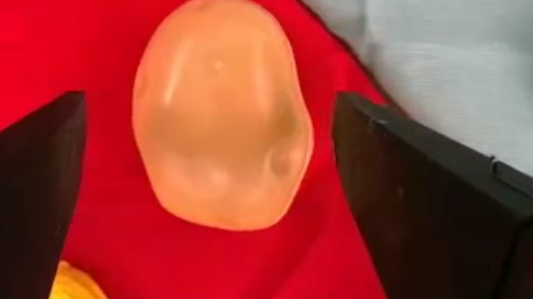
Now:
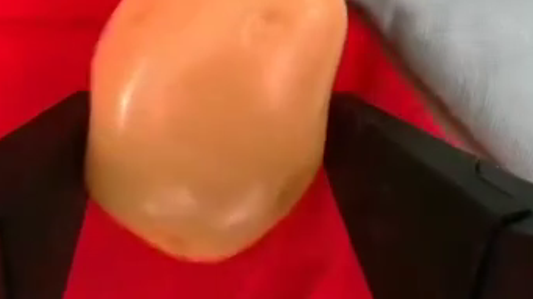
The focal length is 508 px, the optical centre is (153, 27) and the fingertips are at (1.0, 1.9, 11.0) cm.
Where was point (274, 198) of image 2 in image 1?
[281, 177]
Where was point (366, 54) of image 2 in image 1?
[352, 73]
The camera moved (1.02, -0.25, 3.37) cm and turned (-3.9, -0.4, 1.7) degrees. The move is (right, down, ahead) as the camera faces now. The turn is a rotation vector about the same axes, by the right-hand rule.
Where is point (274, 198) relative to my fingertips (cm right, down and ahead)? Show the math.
In image 1: (281, 177)
Lens distortion: small
Without the rotation = (281, 177) rotated by (3.9, 0.4, -1.7) degrees = (286, 137)
Disparity in y = 137 − 198 = -61 px
Pixels from centre = 137 − 27 = 110 px
Depth = (focal length × move down − pixels from centre × move ahead) ÷ disparity = (508 × (-0.25) − 110 × 3.37) ÷ (-61) = (-127 − 370.7) ÷ (-61) = -497.7 ÷ (-61) = 8.2 cm
Right of the camera = (x − centre x) × depth ÷ focal length = (274 − 153) × 8.2 ÷ 508 = 2.0 cm
Down from the camera = (y − centre y) × depth ÷ focal length = (198 − 27) × 8.2 ÷ 508 = 2.8 cm
Offset = (right, down, depth) − fingertips = (2.0, 2.8, 8.2) − (1.0, 1.9, 11.0) = (1.0, 0.9, -2.8) cm
Between the fingers? maybe
